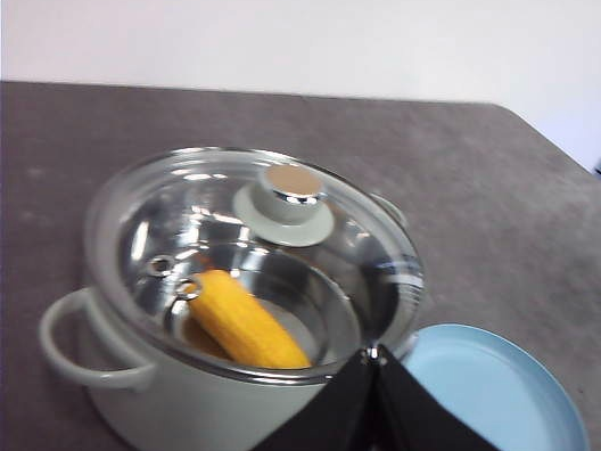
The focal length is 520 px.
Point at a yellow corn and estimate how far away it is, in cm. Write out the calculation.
Pixel: (246, 322)
Opposite edges: (223, 349), (264, 308)
Size in pixels = √((264 − 223)² + (349 − 308)²) = 58 px
Actual size ≈ 4.1 cm
Depth = focal length × actual size ÷ size in pixels = 520 × 4.1 ÷ 58 = 36.8 cm
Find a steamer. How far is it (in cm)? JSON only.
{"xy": [216, 404], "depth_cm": 29.6}
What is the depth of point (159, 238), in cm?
38.6
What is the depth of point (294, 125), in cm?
80.2
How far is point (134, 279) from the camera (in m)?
0.356
